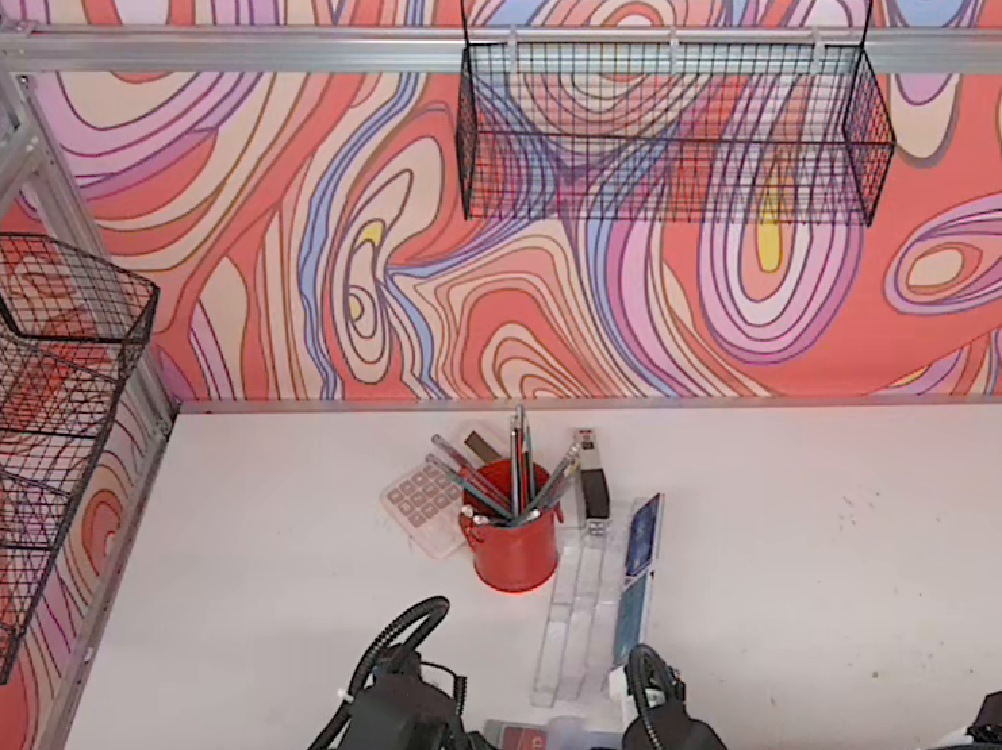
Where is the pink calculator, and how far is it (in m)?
(426, 499), 1.122 m
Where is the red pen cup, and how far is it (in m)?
(510, 525), 1.005 m
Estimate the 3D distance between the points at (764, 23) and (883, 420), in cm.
51.4
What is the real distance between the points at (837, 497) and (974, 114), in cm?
42.9
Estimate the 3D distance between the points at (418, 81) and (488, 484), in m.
0.405
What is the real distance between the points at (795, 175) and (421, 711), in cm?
71.6
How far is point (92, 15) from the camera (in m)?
0.915
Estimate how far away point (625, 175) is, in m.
1.054
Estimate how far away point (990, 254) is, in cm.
113.9
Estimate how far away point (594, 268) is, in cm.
114.4
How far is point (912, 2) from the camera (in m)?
0.929
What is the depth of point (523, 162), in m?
1.050
